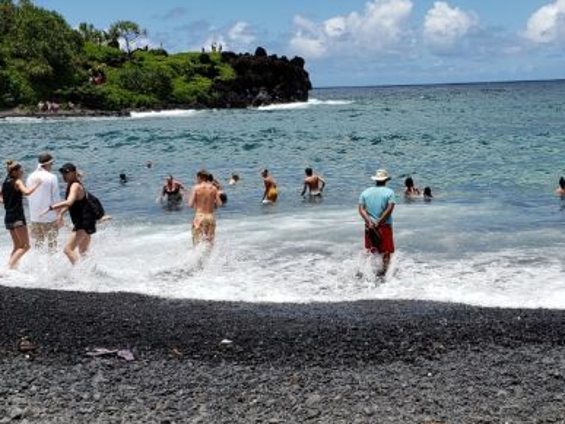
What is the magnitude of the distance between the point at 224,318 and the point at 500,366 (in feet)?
13.5

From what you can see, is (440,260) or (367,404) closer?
(367,404)

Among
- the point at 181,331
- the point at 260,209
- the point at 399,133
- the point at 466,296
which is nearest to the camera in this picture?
the point at 181,331

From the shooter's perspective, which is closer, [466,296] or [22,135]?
[466,296]

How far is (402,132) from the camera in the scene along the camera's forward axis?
6371 centimetres

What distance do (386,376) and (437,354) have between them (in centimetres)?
90

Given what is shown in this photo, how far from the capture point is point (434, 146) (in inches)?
1933

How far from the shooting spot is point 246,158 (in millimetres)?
44555

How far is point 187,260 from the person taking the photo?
15985mm

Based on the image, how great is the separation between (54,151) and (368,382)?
154 ft

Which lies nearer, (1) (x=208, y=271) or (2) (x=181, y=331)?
(2) (x=181, y=331)

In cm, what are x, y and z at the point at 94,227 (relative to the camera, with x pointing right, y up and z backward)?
(-325, -25, -1488)

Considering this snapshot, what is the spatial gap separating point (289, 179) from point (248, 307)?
2039 cm

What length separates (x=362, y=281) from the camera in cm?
1336

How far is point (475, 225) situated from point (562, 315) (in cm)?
932

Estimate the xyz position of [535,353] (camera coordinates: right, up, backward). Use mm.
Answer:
(2655, -1487, -8389)

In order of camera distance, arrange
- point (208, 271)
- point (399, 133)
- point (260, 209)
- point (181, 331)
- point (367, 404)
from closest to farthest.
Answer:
point (367, 404)
point (181, 331)
point (208, 271)
point (260, 209)
point (399, 133)

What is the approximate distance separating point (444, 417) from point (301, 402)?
1274 mm

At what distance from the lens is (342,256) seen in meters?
16.0

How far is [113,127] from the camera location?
251 feet

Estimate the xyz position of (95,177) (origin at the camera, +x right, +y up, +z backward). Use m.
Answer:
(-7.65, 1.47, -35.12)

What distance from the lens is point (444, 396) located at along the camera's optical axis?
7.26 m

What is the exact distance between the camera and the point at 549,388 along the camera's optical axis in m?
7.30
